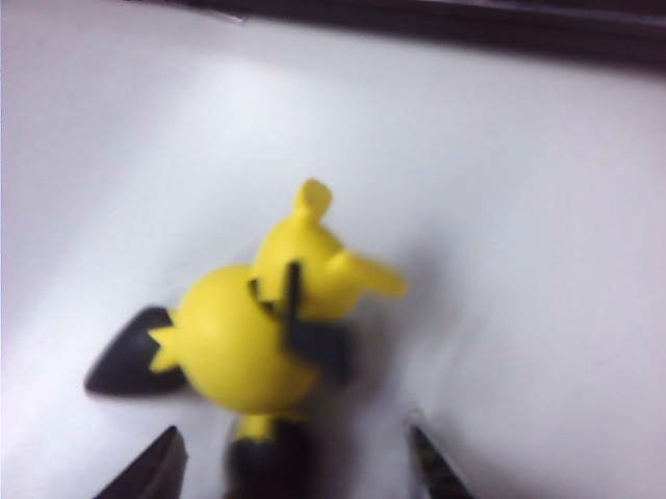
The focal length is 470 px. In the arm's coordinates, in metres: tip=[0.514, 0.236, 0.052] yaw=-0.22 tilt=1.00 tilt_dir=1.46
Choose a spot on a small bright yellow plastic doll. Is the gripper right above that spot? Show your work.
Small bright yellow plastic doll: pixel (273, 333)
Spot straight below the gripper: (295, 432)
Offset right in the picture: about -0.002 m
Offset up in the picture: about 0.016 m
Picture right, in the arm's axes = (cos(yaw), sin(yaw)) = (cos(-0.22), sin(-0.22)) = (0.976, -0.218)
Picture up, in the arm's axes = (-sin(yaw), cos(yaw)) = (0.218, 0.976)
Move = offset right * picture right + offset up * picture up = -0.002 * (0.976, -0.218) + 0.016 * (0.218, 0.976) = (0.002, 0.016) m
Target = tip + move = (0.514, 0.236) + (0.002, 0.016) = (0.516, 0.252) m
Length of the move = sqrt(0.002^2 + 0.016^2) = 0.016 m
Lined up (within 0.02 m)? 0.016 < 0.02, so yes
